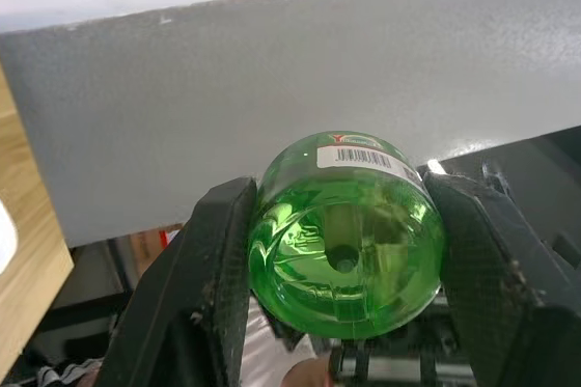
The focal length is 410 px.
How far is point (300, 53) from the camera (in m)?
0.660
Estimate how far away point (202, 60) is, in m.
0.623
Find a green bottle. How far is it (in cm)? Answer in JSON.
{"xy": [346, 248], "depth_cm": 8.6}
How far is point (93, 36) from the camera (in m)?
0.564
